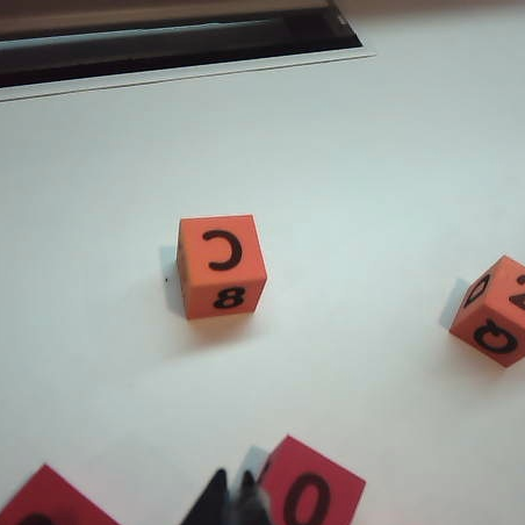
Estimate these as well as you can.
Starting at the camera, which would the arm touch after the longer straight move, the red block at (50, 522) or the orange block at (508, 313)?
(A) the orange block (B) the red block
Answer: A
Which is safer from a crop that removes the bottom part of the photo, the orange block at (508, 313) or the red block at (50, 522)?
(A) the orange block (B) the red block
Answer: A
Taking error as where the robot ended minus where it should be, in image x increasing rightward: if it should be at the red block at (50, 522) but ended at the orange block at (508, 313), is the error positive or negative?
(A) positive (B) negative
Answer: A
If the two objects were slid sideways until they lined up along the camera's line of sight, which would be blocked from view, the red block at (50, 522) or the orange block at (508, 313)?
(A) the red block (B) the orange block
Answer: B
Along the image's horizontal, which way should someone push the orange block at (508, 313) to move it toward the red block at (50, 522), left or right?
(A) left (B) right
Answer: A
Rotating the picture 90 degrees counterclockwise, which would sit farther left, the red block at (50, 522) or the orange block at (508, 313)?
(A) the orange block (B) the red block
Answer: A
